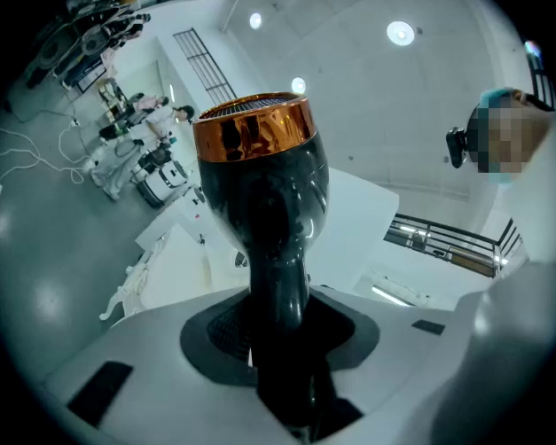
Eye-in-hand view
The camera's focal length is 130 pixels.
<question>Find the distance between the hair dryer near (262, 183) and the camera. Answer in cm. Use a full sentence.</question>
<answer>The hair dryer near (262, 183) has a depth from the camera of 7cm.</answer>
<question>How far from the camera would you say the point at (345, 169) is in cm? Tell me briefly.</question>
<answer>The depth of the point at (345, 169) is 428cm.</answer>
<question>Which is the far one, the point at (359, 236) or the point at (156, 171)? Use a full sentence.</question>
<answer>For the point at (359, 236) versus the point at (156, 171), the deeper object is the point at (156, 171).</answer>
